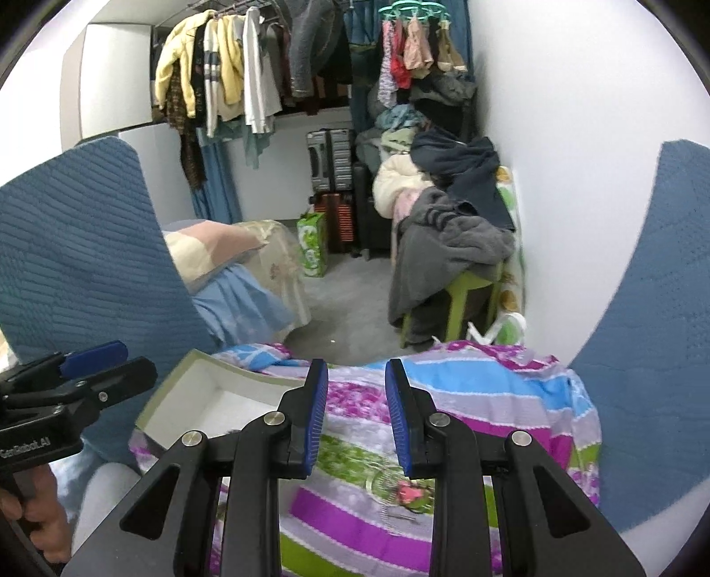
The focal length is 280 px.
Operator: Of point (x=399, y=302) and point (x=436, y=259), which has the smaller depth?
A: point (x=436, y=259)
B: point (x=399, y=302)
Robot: A: point (x=436, y=259)
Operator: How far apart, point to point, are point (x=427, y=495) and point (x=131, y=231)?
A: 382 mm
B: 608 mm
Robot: B: 608 mm
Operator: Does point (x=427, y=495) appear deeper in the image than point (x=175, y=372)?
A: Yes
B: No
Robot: B: No
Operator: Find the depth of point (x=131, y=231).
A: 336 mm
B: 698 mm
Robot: A: 336 mm
